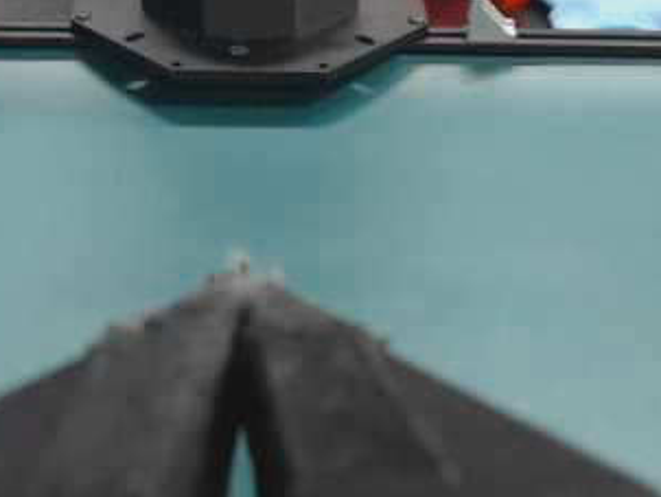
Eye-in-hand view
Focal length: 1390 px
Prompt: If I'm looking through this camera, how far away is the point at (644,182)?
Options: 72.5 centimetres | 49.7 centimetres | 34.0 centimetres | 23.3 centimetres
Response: 72.5 centimetres

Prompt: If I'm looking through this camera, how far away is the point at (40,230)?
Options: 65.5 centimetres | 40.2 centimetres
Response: 65.5 centimetres

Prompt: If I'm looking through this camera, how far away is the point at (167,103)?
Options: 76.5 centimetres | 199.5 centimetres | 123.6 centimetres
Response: 76.5 centimetres

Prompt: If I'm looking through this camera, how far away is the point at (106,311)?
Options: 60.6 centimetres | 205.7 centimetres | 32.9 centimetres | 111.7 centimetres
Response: 60.6 centimetres

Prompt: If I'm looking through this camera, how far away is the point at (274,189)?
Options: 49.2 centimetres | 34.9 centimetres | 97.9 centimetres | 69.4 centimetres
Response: 69.4 centimetres

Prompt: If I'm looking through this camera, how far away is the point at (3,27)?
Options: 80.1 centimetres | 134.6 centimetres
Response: 80.1 centimetres

